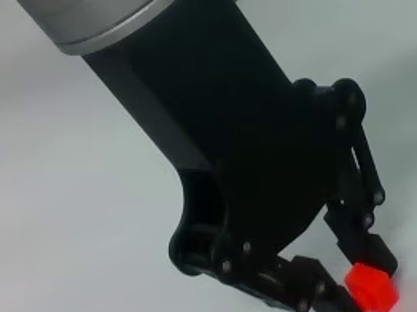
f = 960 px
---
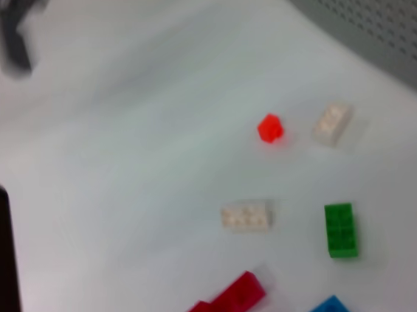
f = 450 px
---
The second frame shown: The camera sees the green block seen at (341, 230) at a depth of 269 mm.
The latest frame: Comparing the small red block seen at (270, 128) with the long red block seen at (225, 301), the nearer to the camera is the long red block.
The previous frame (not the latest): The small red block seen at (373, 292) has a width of 22 mm.
